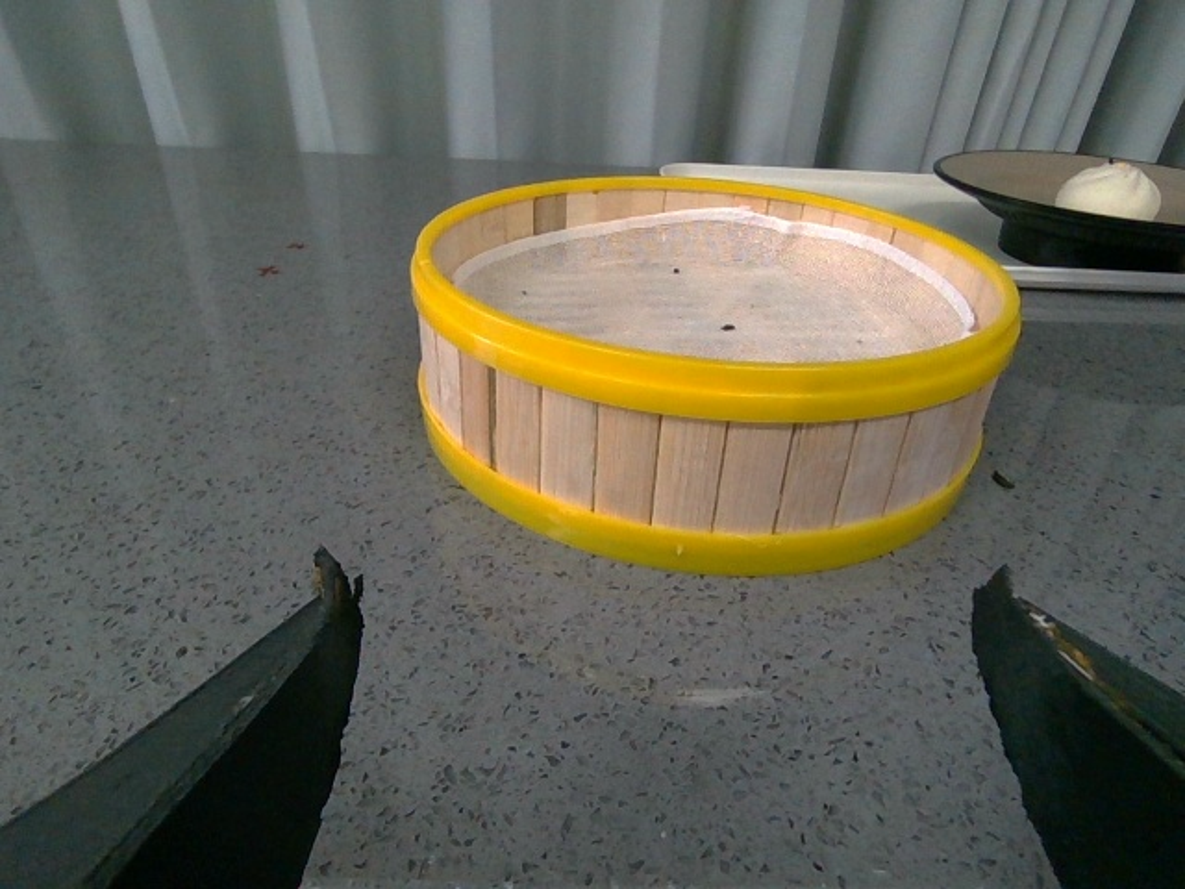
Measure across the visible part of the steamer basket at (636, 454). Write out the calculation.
Real size ≈ 17.8 cm
Edges: (423, 354), (988, 398)
Size in pixels = √((988 - 423)² + (398 - 354)²) = 567 px
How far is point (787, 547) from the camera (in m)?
0.214
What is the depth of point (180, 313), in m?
0.362
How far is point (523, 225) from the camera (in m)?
0.344
